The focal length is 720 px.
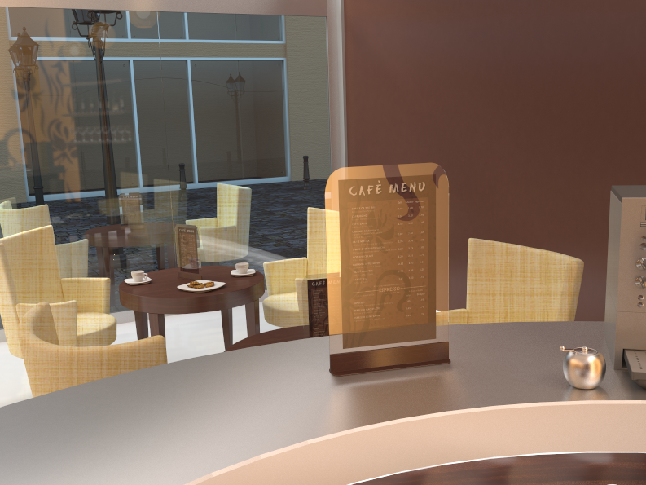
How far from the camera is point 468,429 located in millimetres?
1269

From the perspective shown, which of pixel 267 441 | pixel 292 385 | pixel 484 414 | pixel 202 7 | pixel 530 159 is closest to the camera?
pixel 267 441

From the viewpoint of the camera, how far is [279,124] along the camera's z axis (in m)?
6.42

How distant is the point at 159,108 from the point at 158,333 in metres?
2.52

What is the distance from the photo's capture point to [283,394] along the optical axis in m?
1.35

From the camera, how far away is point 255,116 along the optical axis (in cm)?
630

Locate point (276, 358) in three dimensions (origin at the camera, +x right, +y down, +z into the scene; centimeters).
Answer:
(-10, 25, 157)

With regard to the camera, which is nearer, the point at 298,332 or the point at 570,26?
the point at 298,332

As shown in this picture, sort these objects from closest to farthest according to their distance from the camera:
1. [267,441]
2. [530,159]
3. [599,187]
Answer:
[267,441]
[599,187]
[530,159]

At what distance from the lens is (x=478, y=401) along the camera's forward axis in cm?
130

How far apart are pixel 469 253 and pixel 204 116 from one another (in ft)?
10.8

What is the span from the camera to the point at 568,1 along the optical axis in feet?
13.6

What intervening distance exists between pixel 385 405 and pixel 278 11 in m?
5.49

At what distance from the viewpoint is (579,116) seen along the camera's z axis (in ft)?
13.6

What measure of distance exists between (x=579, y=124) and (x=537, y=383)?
3104 mm

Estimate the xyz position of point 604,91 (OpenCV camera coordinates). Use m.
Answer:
(1.51, -0.80, 3.94)

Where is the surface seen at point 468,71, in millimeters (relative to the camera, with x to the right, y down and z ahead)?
(1007, -1182, 5069)

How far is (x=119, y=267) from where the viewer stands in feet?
19.4

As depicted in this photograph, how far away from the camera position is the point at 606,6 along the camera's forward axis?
3884mm

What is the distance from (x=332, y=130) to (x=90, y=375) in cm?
490

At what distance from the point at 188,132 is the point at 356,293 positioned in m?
4.84

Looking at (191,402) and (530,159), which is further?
(530,159)

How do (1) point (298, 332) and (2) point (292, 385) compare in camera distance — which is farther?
(1) point (298, 332)
